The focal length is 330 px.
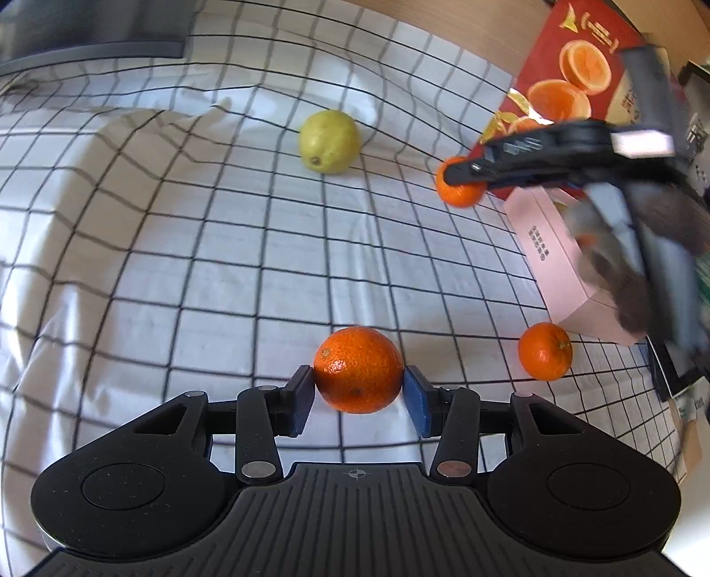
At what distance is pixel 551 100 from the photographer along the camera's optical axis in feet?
1.01

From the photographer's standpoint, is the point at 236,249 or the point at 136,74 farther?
the point at 136,74

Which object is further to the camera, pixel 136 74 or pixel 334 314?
pixel 136 74

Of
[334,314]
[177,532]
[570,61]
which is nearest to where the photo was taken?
[177,532]

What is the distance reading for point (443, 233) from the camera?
318mm

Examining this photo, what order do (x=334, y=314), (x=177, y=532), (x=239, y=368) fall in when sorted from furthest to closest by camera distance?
(x=334, y=314) → (x=239, y=368) → (x=177, y=532)

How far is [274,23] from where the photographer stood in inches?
11.34

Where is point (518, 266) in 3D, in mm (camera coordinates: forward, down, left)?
(336, -30, -180)

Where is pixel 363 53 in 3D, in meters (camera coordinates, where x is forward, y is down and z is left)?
(0.339, -0.301, -0.010)

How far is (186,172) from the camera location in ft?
0.80

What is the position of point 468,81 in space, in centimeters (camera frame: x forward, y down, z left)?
(36.9, -29.0, -15.5)

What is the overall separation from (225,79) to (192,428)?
35.7cm

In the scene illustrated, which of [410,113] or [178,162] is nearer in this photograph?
[178,162]

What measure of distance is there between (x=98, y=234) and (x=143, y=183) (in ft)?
0.20

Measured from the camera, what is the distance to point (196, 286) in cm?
19.1

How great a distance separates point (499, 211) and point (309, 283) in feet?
0.99

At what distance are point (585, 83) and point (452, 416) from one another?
435mm

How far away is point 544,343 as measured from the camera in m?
0.22

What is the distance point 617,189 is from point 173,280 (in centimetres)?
24.4

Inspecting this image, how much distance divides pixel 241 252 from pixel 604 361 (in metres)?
0.39

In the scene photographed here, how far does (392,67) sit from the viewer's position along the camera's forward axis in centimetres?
35.6

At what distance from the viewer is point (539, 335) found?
0.750 feet

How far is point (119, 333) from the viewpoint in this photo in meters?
0.15
